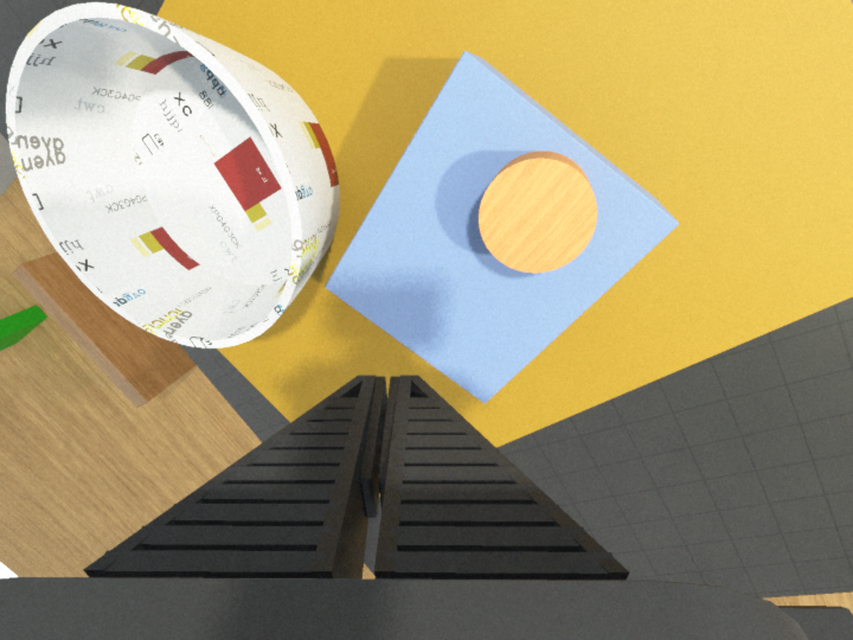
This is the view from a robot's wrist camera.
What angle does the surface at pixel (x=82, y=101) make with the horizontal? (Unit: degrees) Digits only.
80
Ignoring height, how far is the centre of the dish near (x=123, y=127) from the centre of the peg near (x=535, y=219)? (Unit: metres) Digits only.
0.166
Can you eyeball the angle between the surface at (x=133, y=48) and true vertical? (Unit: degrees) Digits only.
11
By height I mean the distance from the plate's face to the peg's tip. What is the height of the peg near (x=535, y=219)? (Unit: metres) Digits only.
0.020
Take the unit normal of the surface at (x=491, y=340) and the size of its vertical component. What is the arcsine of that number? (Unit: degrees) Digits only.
90
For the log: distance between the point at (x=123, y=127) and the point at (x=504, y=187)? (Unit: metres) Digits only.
0.215
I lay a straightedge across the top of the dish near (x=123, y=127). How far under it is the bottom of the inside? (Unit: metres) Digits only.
0.053
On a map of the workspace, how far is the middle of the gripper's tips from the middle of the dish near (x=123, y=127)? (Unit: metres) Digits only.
0.141
